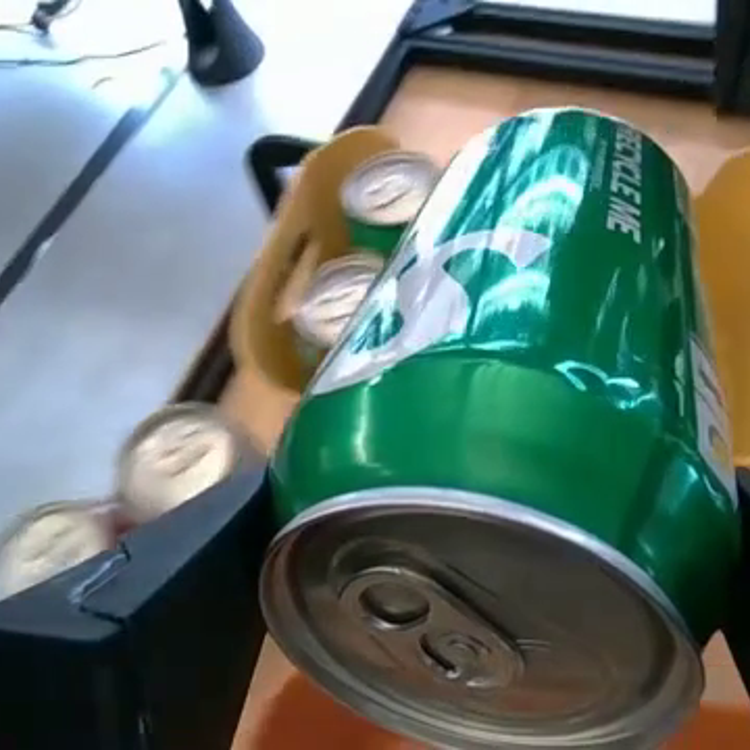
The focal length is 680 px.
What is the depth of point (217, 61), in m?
2.10
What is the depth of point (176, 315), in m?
1.60
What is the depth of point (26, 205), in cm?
189.7
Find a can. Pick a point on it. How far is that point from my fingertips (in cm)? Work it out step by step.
Where the fingertips would meet: at (468, 499), depth ≈ 11.0 cm
Can: at (536, 357), depth ≈ 8.4 cm
Ahead = object depth - fingertip depth = 8.4 - 11.0 = -2.6 cm
Right of the fingertips ≈ 0.6 cm
Down from the fingertips ≈ -2.2 cm
Distance = sqrt(ahead^2 + right^2 + down^2) = sqrt((-2.6)^2 + 0.6^2 + (-2.2)^2) = 3.5 cm
